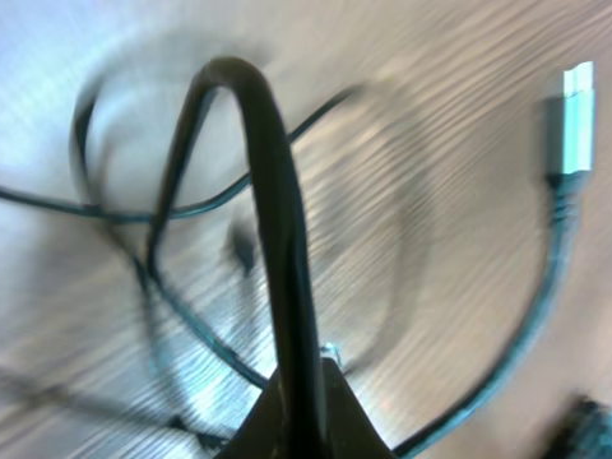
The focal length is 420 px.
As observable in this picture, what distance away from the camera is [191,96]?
0.682ft

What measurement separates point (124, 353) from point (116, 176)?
90mm

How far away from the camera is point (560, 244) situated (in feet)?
1.117

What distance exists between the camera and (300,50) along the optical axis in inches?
8.99

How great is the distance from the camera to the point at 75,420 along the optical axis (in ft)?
0.685

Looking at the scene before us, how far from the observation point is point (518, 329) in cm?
33.5

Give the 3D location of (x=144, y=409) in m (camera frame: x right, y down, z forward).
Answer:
(-0.086, 0.097, 0.222)

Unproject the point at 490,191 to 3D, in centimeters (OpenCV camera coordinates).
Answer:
(13.5, -2.8, 30.0)

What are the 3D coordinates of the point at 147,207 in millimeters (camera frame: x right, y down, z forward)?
(-79, -11, 208)

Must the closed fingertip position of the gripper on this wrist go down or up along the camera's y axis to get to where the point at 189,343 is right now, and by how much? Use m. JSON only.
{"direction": "down", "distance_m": 0.028}

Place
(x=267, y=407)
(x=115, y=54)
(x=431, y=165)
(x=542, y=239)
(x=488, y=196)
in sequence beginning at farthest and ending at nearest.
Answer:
(x=542, y=239) → (x=488, y=196) → (x=431, y=165) → (x=115, y=54) → (x=267, y=407)

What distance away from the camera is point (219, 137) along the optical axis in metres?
0.218

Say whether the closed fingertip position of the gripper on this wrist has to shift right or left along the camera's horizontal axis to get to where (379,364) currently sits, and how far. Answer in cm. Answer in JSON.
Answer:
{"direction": "right", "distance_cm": 4.9}

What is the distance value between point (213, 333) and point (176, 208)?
7.2 cm

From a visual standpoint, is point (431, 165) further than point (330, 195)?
Yes

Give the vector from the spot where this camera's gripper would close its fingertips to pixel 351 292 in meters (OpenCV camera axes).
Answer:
(0.028, 0.006, 0.169)

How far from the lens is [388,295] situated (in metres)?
0.276

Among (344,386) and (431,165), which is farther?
(431,165)

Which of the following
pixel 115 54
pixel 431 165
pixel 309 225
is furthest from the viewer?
pixel 431 165

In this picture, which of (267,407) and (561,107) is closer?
(267,407)

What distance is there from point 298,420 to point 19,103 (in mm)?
190

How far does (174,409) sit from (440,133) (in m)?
0.235

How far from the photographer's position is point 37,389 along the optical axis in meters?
0.200

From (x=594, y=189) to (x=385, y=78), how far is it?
0.229 meters

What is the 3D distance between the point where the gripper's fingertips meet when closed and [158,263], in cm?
14.3

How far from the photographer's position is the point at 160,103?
8.03 inches

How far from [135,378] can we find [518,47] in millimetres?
327
